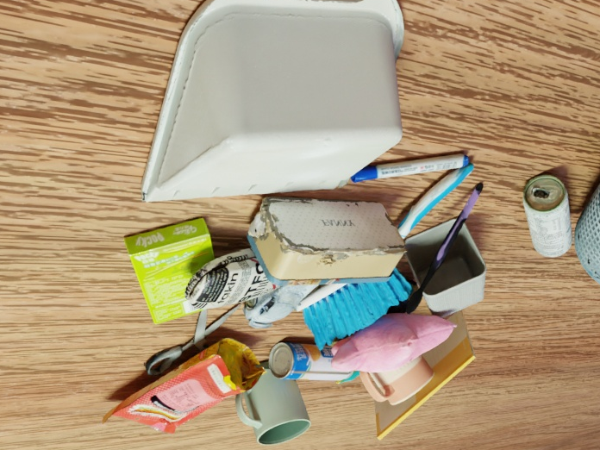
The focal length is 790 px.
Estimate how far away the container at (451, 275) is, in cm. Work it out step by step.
Edges: (433, 226), (462, 310)
True size ≈ 12.0 cm
Apparent size = √((462 - 433)² + (310 - 226)²) = 89 px
Distance = focal length × true size / apparent size = 790 × 12.0 / 89 = 106.5 cm
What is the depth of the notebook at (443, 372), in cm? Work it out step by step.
Edges: (468, 331), (377, 436)
True size ≈ 22.3 cm
Apparent size = √((468 - 377)² + (436 - 331)²) = 139 px
Distance = focal length × true size / apparent size = 790 × 22.3 / 139 = 126.7 cm
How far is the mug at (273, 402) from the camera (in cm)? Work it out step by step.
Edges: (263, 373), (307, 429)
True size ≈ 10.7 cm
Apparent size = √((307 - 263)² + (429 - 373)²) = 71 px
Distance = focal length × true size / apparent size = 790 × 10.7 / 71 = 119.1 cm
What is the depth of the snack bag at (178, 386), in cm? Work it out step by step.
Edges: (105, 420), (242, 343)
True size ≈ 21.5 cm
Apparent size = √((242 - 105)² + (420 - 343)²) = 157 px
Distance = focal length × true size / apparent size = 790 × 21.5 / 157 = 108.2 cm
